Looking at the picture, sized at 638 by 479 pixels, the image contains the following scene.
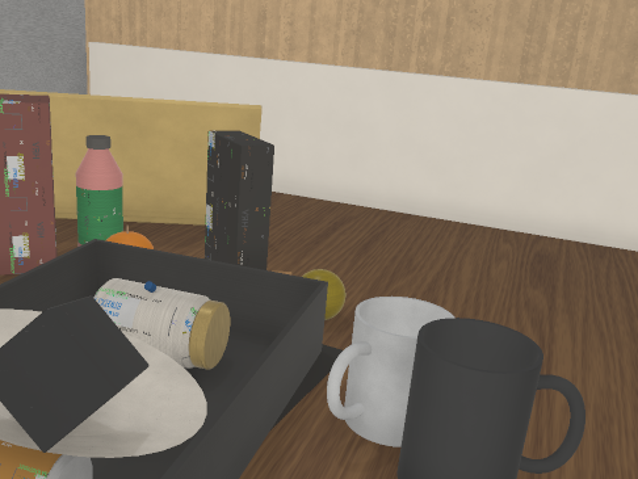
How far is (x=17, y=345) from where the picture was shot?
1.230ft

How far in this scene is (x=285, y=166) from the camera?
1276 millimetres

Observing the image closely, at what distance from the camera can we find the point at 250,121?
0.92m

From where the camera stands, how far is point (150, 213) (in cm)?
103.7

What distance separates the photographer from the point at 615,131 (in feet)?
3.57

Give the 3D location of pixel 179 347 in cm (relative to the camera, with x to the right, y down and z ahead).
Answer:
(-12.2, 9.4, 59.4)

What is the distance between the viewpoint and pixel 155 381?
1.733 feet

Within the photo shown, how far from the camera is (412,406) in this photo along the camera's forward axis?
48.0cm

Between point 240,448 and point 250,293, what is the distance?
0.23 metres

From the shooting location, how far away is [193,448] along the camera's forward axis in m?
0.40

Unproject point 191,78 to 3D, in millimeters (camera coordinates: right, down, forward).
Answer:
(-240, -301, 1290)

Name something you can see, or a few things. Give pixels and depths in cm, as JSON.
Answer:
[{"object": "mug", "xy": [380, 366], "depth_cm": 53.0}]

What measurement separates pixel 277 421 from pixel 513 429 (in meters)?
0.20
